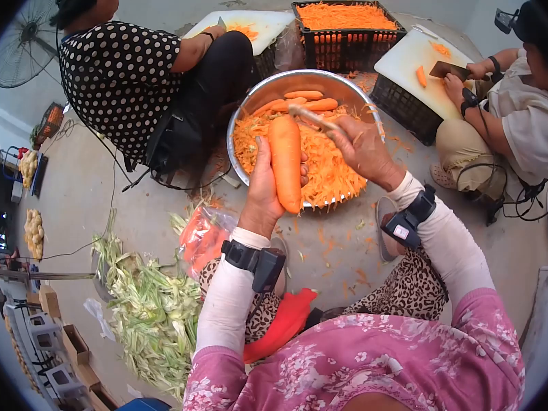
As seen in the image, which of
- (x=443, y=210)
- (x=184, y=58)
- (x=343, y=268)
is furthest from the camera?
(x=343, y=268)

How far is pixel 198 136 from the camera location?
0.605 metres

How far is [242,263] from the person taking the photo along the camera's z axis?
305 millimetres

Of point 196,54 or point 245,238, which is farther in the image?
point 196,54

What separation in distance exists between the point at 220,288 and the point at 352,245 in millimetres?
565

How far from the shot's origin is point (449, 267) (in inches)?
9.22

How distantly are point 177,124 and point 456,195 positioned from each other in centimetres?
115.4

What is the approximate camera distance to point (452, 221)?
230 millimetres

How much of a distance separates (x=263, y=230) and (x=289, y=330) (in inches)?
9.19

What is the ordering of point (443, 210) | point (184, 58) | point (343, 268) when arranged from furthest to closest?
point (343, 268) → point (184, 58) → point (443, 210)

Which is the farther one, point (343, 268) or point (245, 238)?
point (343, 268)

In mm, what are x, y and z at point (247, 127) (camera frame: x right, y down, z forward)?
(-95, -272, 694)

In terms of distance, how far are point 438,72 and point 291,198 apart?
2.438 feet

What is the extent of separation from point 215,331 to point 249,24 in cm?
108.6

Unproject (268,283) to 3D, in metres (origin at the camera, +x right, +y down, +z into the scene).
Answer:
(-0.008, 0.113, 0.293)

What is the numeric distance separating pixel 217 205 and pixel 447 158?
0.837 m

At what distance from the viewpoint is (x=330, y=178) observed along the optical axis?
0.629 meters

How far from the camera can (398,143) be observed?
758 mm

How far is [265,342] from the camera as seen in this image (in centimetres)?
34.6

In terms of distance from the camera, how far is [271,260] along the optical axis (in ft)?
0.933

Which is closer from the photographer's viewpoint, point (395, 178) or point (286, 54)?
point (395, 178)

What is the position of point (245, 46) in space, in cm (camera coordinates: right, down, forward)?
(-9.3, -49.1, 51.0)

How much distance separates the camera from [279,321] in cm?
37.8
